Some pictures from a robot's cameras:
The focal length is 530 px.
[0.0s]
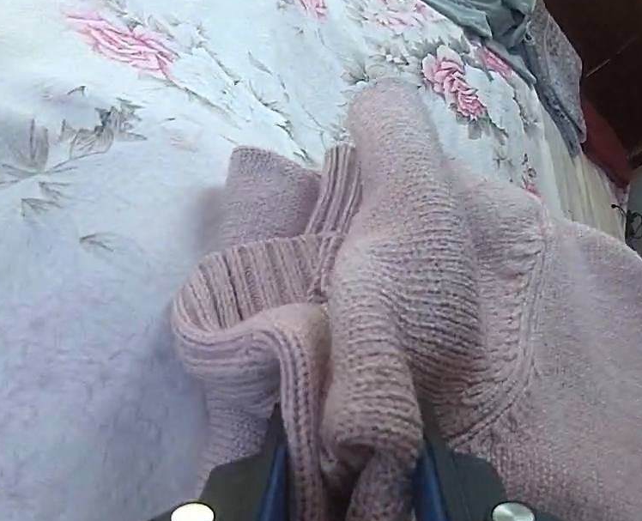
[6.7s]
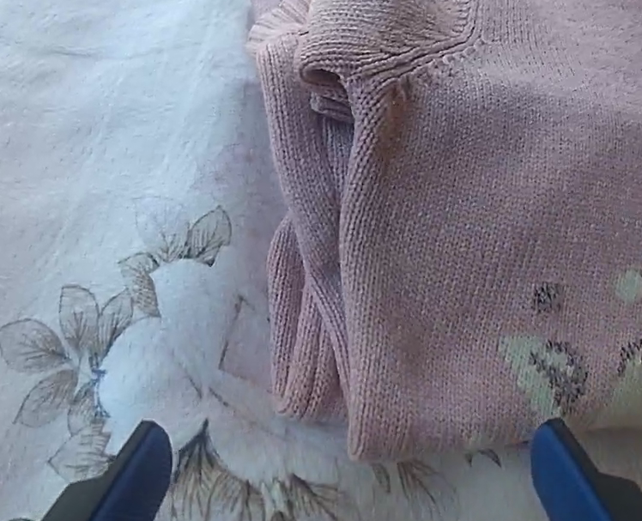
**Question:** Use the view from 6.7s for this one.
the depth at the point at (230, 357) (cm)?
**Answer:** 20.5 centimetres

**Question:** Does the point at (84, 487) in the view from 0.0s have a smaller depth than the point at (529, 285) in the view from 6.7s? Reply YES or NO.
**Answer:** YES

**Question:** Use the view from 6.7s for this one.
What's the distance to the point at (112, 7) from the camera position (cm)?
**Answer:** 28.5 centimetres

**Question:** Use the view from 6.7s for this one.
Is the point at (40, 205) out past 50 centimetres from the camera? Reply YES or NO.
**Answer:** NO

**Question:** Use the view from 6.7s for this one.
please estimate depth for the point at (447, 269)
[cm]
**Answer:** 17.9 centimetres

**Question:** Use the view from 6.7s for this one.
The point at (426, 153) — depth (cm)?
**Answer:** 17.7 centimetres

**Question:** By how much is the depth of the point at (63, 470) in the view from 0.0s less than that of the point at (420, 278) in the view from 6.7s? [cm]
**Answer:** 4.3 centimetres

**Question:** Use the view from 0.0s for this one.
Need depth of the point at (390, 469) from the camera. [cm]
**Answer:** 9.6 centimetres

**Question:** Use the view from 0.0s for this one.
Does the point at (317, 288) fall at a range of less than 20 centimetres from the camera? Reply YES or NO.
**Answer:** YES

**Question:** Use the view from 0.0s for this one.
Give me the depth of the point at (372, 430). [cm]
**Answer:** 9.5 centimetres

